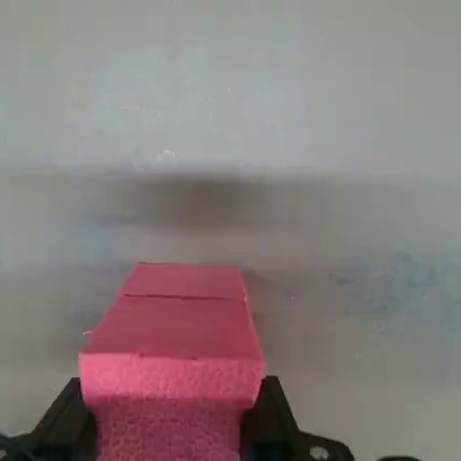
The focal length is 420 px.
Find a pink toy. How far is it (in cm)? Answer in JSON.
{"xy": [170, 363], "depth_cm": 12.1}
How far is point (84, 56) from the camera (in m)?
0.223
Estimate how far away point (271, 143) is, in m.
0.233
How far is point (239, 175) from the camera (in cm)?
23.7
